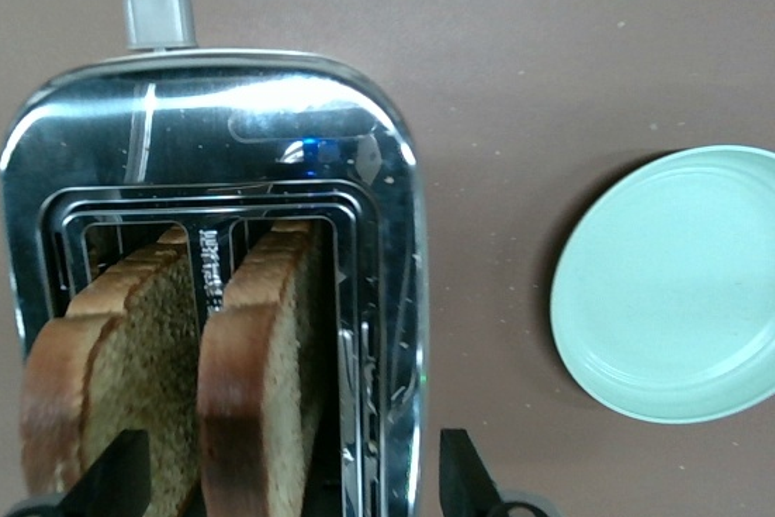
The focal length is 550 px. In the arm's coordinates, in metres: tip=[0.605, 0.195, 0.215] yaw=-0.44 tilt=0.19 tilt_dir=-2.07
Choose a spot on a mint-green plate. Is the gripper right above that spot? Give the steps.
Mint-green plate: pixel (664, 295)
Going straight down, the gripper lands at: (299, 409)
Error right in the picture ≈ 0.246 m
Error up in the picture ≈ -0.044 m (as if seen from straight overhead; perspective puts the point's pixel above the landing spot)
Picture right, in the arm's axes = (cos(yaw), sin(yaw)) = (cos(-0.44), sin(-0.44)) = (0.905, -0.426)
Picture up, in the arm's axes = (-sin(yaw), cos(yaw)) = (0.426, 0.905)
Move = error right × picture right + error up × picture up = 0.246 × (0.905, -0.426) + (-0.044) × (0.426, 0.905) = (0.204, -0.145) m
Goal = tip + move = (0.605, 0.195) + (0.204, -0.145) = (0.809, 0.050) m
Distance to move = √(0.204² + (-0.145)²) = 0.250 m
Lined up (within 0.02 m)? 0.250 ≥ 0.02, so no
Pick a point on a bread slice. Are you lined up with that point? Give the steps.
Bread slice: pixel (110, 366)
Going straight down, the gripper lands at: (299, 409)
Error right in the picture ≈ -0.059 m
Error up in the picture ≈ 0.020 m
Picture right, in the arm's axes = (cos(yaw), sin(yaw)) = (cos(-0.44), sin(-0.44)) = (0.905, -0.426)
Picture up, in the arm's axes = (-sin(yaw), cos(yaw)) = (0.426, 0.905)
Move = error right × picture right + error up × picture up = -0.059 × (0.905, -0.426) + 0.020 × (0.426, 0.905) = (-0.045, 0.043) m
Goal = tip + move = (0.605, 0.195) + (-0.045, 0.043) = (0.560, 0.238) m
Distance to move = √((-0.045)² + 0.043²) = 0.062 m
Lined up (within 0.02 m)? 0.062 ≥ 0.02, so no
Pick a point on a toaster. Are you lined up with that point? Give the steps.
Toaster: pixel (220, 144)
Going straight down, the gripper lands at: (299, 409)
Error right in the picture ≈ -0.024 m
Error up in the picture ≈ 0.086 m
Picture right, in the arm's axes = (cos(yaw), sin(yaw)) = (cos(-0.44), sin(-0.44)) = (0.905, -0.426)
Picture up, in the arm's axes = (-sin(yaw), cos(yaw)) = (0.426, 0.905)
Move = error right × picture right + error up × picture up = -0.024 × (0.905, -0.426) + 0.086 × (0.426, 0.905) = (0.015, 0.088) m
Goal = tip + move = (0.605, 0.195) + (0.015, 0.088) = (0.620, 0.283) m
Distance to move = √(0.015² + 0.088²) = 0.089 m
Lined up (within 0.02 m)? 0.089 ≥ 0.02, so no
